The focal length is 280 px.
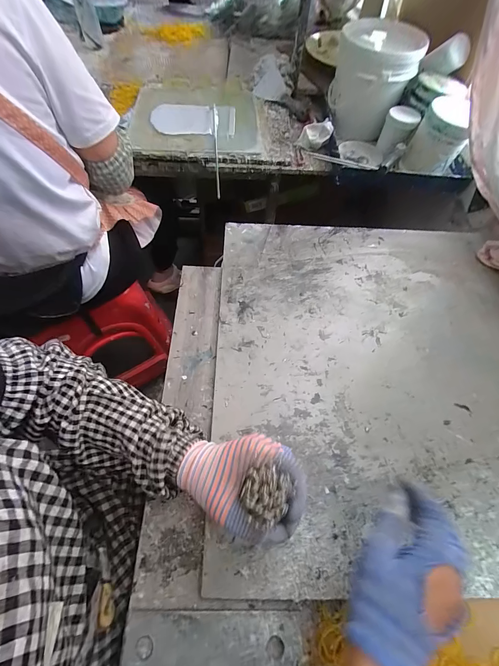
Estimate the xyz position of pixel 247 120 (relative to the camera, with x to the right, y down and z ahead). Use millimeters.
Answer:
(-6, -595, 793)

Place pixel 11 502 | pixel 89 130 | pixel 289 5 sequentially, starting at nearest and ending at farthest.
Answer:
pixel 11 502 < pixel 89 130 < pixel 289 5

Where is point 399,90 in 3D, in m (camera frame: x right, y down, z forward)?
(0.341, -0.551, 0.643)

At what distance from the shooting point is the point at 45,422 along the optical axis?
0.308 meters

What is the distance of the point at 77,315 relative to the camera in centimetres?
65.7

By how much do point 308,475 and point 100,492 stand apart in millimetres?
290

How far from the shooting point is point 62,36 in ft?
1.264

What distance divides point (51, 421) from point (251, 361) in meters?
0.266

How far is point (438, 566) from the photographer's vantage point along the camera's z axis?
0.742 ft

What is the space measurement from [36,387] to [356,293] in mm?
488

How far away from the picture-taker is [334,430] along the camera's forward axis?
407mm

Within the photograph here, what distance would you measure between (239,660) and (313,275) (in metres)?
0.527

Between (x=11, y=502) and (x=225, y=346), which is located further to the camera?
(x=225, y=346)

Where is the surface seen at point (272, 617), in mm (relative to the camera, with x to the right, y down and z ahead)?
(26, 320, 318)

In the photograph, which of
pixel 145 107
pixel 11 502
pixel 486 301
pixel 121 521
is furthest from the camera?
pixel 145 107

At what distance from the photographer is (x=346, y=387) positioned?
1.429 ft

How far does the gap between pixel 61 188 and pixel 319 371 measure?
0.502m

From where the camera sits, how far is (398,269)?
540mm

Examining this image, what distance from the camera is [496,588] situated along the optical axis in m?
0.328

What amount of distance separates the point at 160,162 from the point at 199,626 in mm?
832

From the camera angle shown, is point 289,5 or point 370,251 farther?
point 289,5

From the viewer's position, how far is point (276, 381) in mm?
438

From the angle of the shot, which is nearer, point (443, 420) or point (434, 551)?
point (434, 551)
